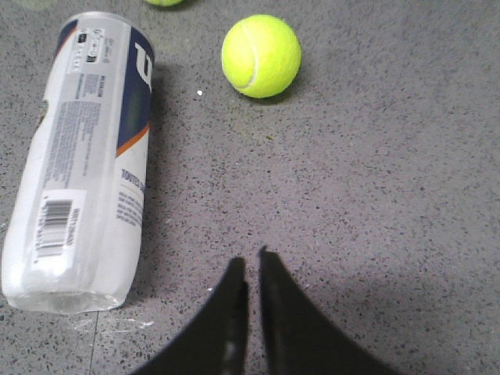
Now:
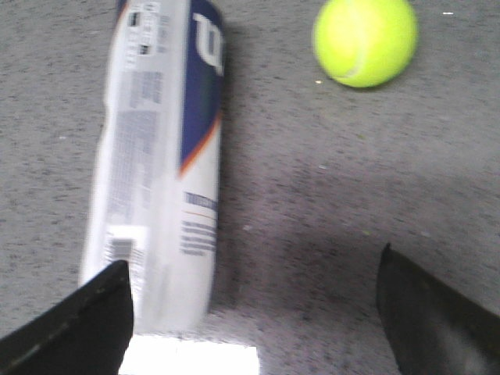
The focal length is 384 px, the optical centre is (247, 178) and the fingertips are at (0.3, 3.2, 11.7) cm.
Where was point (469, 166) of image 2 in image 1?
[360, 151]
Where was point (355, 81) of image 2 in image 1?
[256, 89]
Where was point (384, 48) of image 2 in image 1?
[274, 56]
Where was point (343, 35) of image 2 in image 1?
[240, 49]
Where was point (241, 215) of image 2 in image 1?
[162, 210]
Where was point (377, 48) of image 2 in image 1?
[268, 56]
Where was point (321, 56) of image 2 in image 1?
[226, 72]
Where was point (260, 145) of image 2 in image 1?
[180, 151]
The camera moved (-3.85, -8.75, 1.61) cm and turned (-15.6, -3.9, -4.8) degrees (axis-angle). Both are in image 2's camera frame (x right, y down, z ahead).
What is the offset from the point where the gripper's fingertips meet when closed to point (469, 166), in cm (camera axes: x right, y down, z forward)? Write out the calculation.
Match in image 1: (360, 151)
Lens distortion: small
Without the rotation = (360, 151) rotated by (15.6, 3.9, 4.8) degrees = (403, 51)
Shift in y = 51 - 166 = -115 px
Pixels from centre = 51 - 178 = -127 px
Depth = (focal length × move down - pixels from centre × move ahead) / shift = (384 × (-8.75) - (-127) × 1.61) / (-115) = (-3360 - (-204.47)) / (-115) = -3155.53 / (-115) = 27.4 cm
Right of the camera ≈ 15.6 cm
Down from the camera ≈ -0.8 cm
Offset = (right, down, depth) - fingertips = (15.6, -0.8, 27.4) - (0.3, 3.2, 11.7) = (15.3, -4.0, 15.7) cm
Between the fingers? no
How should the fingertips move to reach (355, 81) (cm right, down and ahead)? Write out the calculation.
Match in image 1: (256, 89)
Lens distortion: small
Without the rotation = (256, 89) rotated by (15.6, 3.9, 4.8) degrees = (298, -30)
Shift in y = -30 - 81 = -111 px
Pixels from centre = -30 - 178 = -208 px
Depth = (focal length × move down - pixels from centre × move ahead) / shift = (384 × (-8.75) - (-208) × 1.61) / (-111) = (-3360 - (-334.88)) / (-111) = -3025.12 / (-111) = 27.3 cm
Right of the camera = (x - centre x) × depth / focal length = (355 - 247) × 27.3 / 384 = 7.7 cm
Down from the camera = (y - centre y) × depth / focal length = (81 - 178) × 27.3 / 384 = -6.9 cm
Offset = (right, down, depth) - fingertips = (7.7, -6.9, 27.3) - (0.3, 3.2, 11.7) = (7.4, -10.1, 15.6) cm
Between the fingers? no
